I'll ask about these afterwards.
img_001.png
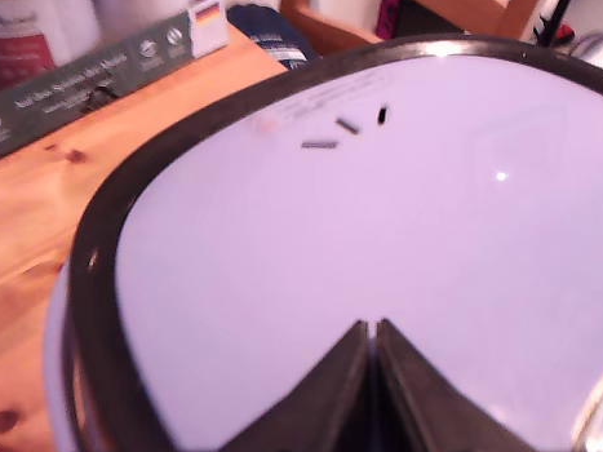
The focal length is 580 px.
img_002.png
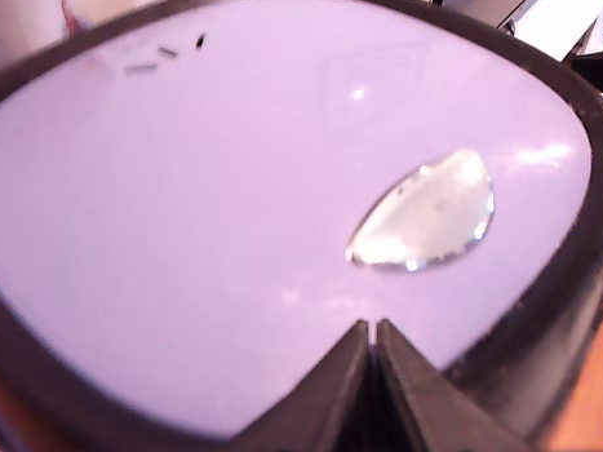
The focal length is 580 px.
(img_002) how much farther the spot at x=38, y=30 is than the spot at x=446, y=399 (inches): 16.6
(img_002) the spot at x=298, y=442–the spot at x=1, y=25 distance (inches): 20.5
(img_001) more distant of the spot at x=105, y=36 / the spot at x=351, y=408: spot at x=105, y=36
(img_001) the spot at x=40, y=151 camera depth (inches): 18.6
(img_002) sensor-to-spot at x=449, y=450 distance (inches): 3.1
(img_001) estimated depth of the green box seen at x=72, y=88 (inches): 18.9
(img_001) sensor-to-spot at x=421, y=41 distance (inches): 9.9
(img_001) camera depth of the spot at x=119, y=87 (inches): 19.9
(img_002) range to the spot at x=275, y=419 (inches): 3.5
